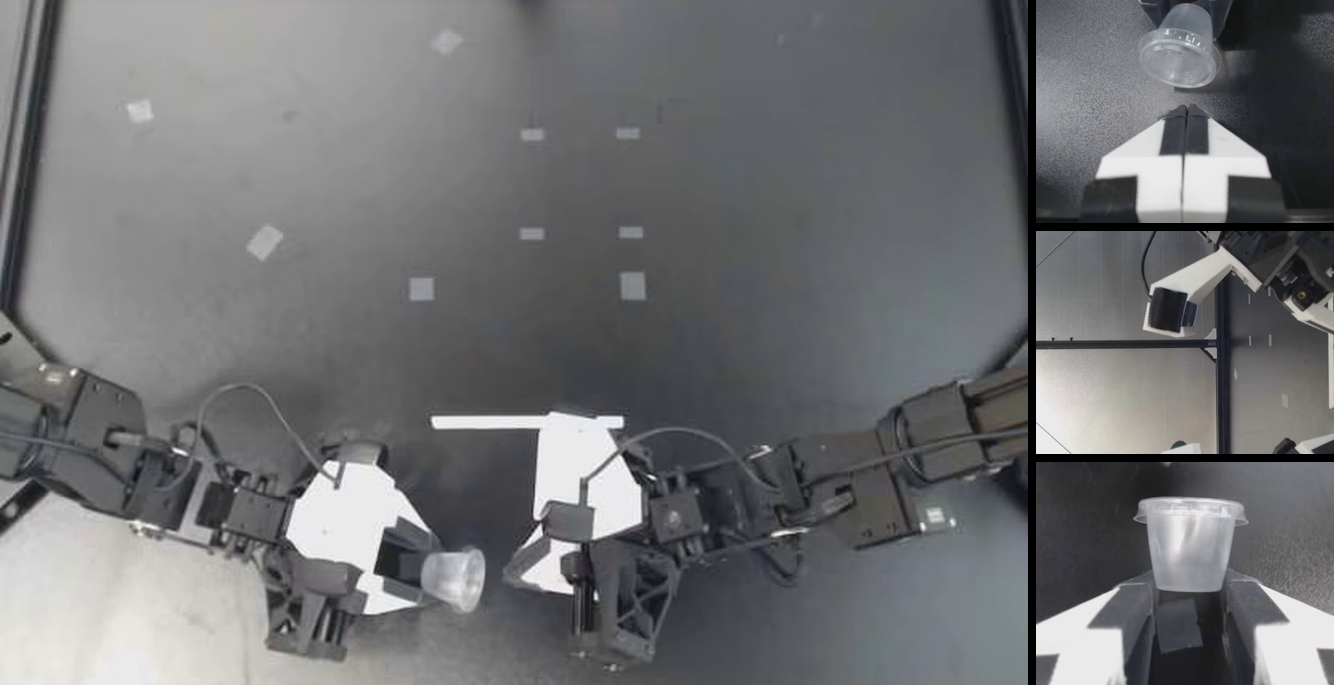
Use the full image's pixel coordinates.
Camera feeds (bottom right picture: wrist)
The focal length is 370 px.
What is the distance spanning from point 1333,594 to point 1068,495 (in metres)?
0.131

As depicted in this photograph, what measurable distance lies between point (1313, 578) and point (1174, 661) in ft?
0.244

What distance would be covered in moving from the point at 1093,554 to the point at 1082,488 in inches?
1.30

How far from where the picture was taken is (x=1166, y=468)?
178mm

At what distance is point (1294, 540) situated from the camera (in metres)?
0.176

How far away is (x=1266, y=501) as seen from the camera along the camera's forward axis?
179mm

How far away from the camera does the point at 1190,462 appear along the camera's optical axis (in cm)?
18.0

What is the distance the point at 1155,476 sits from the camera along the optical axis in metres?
0.177

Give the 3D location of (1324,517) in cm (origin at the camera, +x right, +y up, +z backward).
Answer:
(6.9, 2.8, -18.0)

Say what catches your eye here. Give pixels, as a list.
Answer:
- cup (1190, 543)

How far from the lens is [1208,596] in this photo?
0.166 m

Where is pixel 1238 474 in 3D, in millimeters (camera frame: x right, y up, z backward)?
(26, 49, -181)

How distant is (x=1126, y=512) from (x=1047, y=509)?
3.6 cm

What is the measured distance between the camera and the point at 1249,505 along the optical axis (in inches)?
7.00

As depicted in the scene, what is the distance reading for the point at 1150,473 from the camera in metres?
0.177
